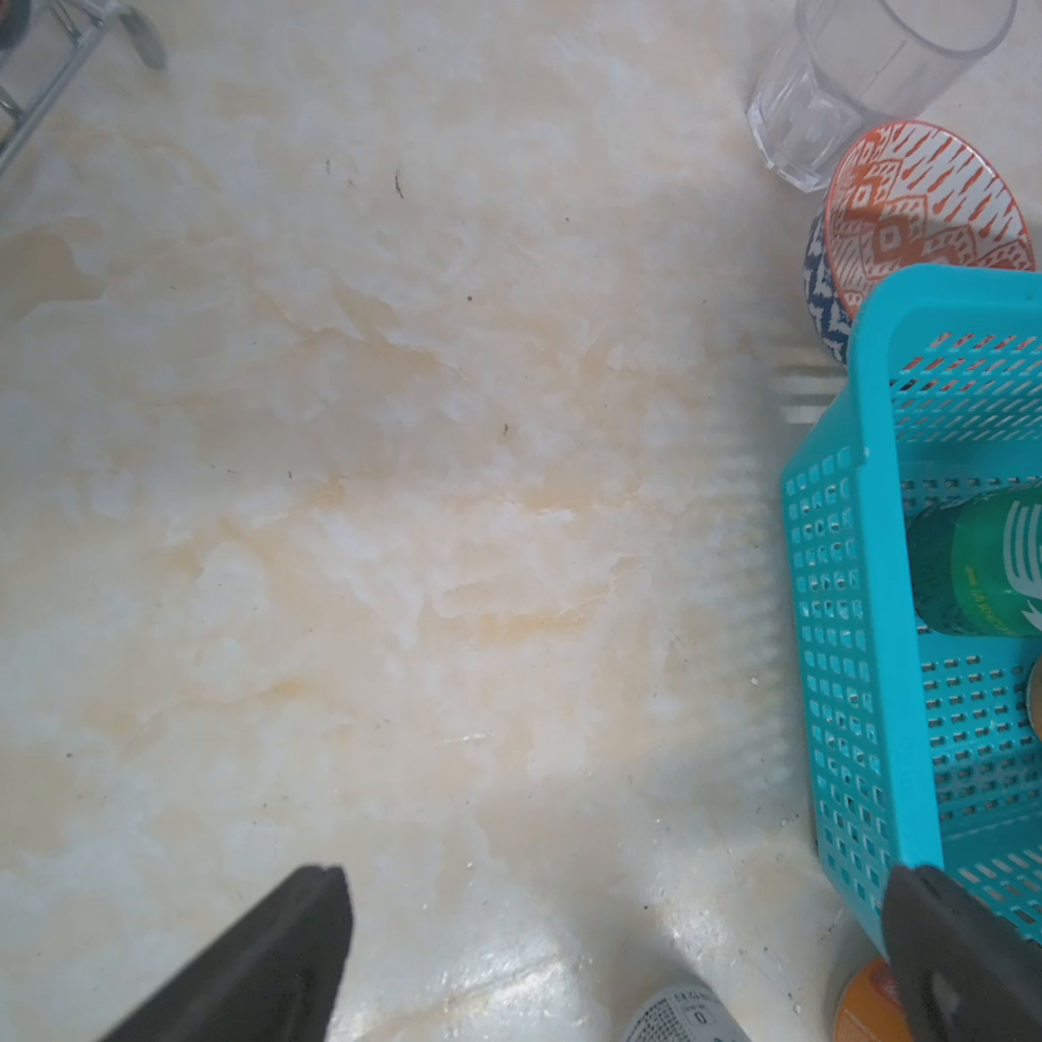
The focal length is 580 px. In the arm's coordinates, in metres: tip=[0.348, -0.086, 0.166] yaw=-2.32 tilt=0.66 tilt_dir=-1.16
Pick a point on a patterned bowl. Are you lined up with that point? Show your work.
Patterned bowl: at (919, 206)
Going straight down, the gripper lands at: (487, 726)
Offset right in the image ≈ 0.191 m
Offset up in the image ≈ 0.220 m
Image right, in the arm's axes = (cos(yaw), sin(yaw)) = (cos(-2.32), sin(-2.32)) = (-0.681, -0.732)
Image up, in the arm's axes = (-sin(yaw), cos(yaw)) = (0.732, -0.681)
Move = offset right × image right + offset up × image up = 0.191 × (-0.681, -0.732) + 0.220 × (0.732, -0.681) = (0.031, -0.290) m
New position = tip + move = (0.348, -0.086) + (0.031, -0.290) = (0.379, -0.376) m
Distance to move = √(0.031² + (-0.290)²) = 0.292 m
Lined up (within 0.02 m)? 0.292 ≥ 0.02, so no
